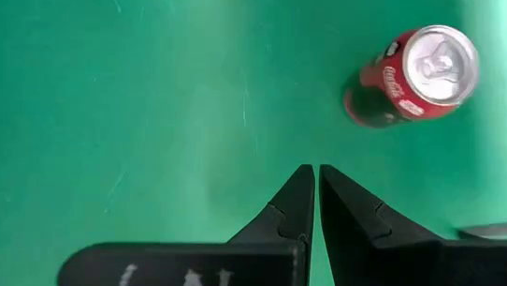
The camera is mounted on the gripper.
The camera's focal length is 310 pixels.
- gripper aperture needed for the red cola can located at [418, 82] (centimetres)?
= 6
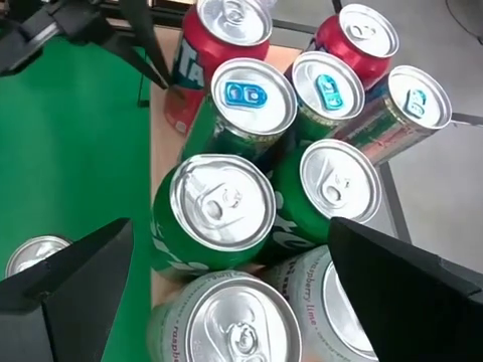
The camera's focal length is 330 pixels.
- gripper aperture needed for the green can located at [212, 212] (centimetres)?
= 6
